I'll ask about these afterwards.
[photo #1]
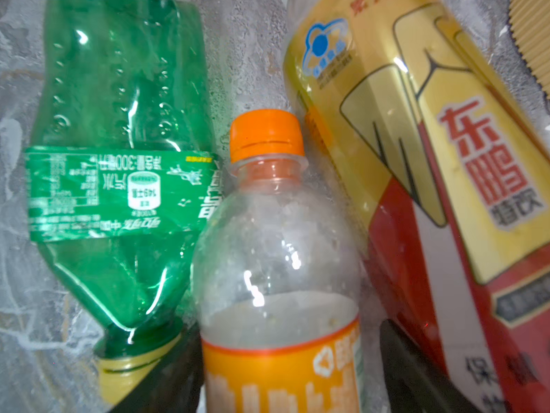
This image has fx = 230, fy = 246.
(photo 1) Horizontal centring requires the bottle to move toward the right.
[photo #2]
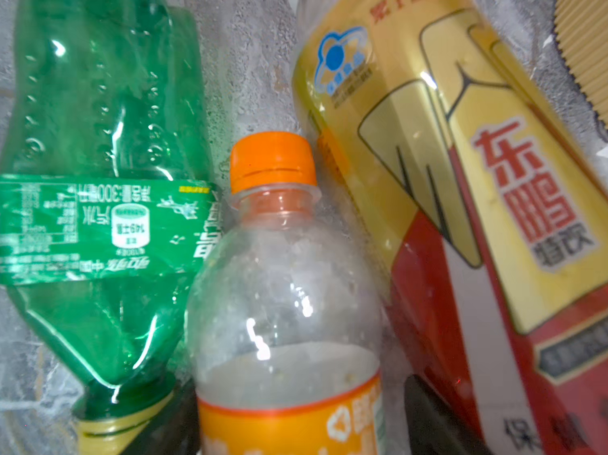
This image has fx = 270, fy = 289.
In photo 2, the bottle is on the left.
